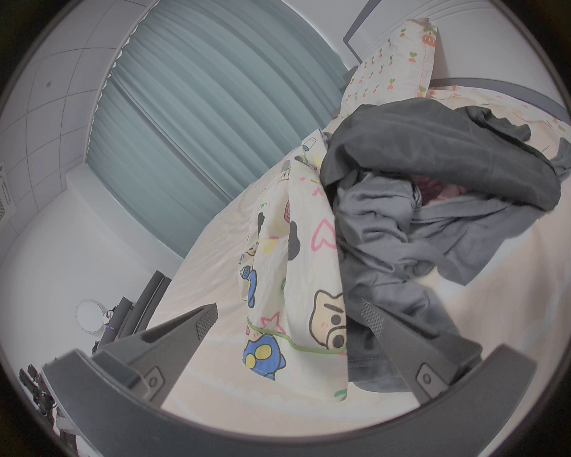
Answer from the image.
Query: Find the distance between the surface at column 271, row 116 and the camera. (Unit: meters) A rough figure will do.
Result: 1.15 m.
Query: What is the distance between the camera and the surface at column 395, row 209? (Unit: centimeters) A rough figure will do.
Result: 10 cm.
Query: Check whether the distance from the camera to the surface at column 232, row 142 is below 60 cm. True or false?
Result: False.
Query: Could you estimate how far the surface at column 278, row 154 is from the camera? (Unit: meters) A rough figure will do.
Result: 1.35 m.
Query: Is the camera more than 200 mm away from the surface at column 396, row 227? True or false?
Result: False.
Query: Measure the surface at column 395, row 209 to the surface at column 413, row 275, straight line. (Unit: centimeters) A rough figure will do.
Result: 5 cm.
